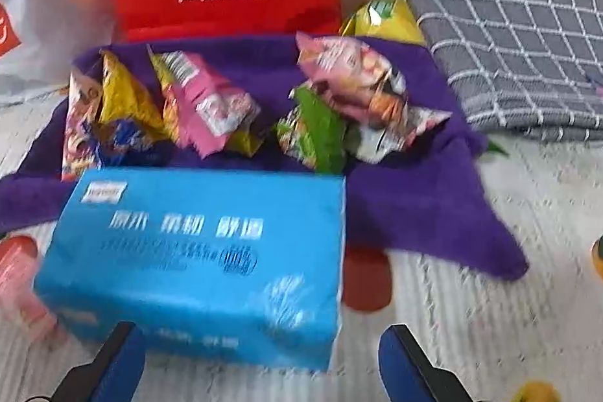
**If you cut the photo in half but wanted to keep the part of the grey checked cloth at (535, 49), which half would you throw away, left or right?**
Left

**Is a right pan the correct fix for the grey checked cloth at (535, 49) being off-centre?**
Yes

